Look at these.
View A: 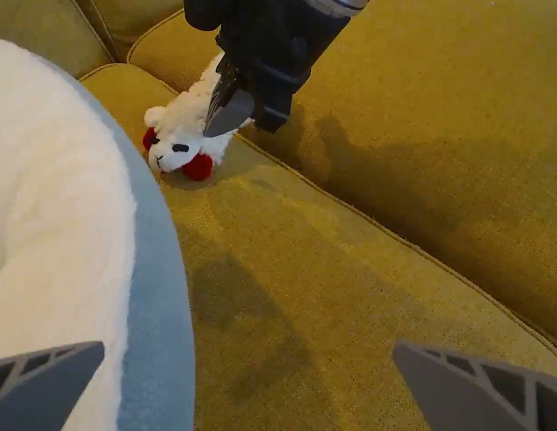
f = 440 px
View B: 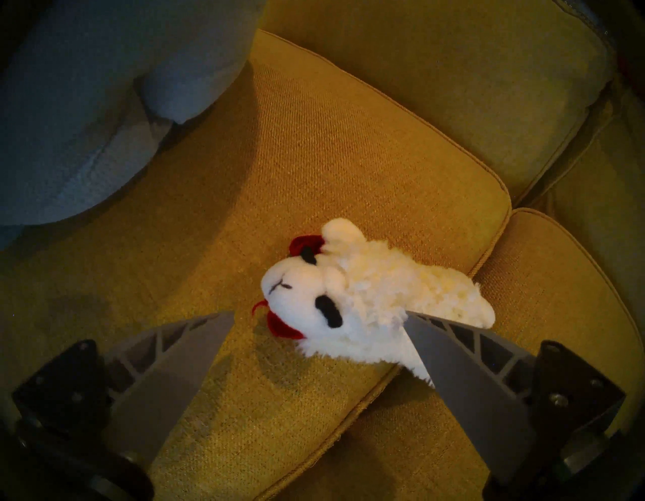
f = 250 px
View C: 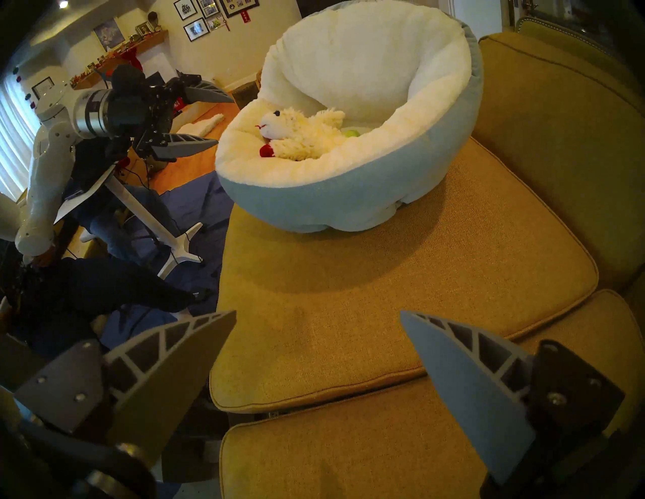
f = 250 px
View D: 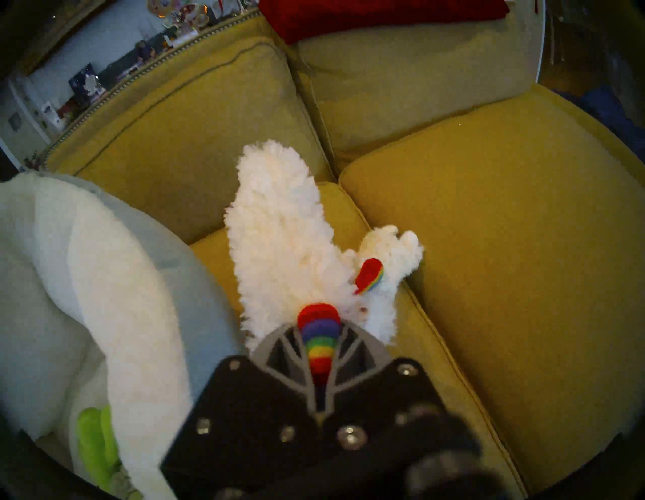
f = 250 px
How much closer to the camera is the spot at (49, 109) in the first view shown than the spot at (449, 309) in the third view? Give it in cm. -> 12.1 cm.
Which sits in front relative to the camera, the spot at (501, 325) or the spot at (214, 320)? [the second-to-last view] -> The spot at (214, 320).
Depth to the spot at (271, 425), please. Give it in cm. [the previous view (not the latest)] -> Approximately 33.1 cm.
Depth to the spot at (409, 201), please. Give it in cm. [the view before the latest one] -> Approximately 41.4 cm.
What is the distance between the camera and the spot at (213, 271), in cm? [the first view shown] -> Approximately 36.8 cm.
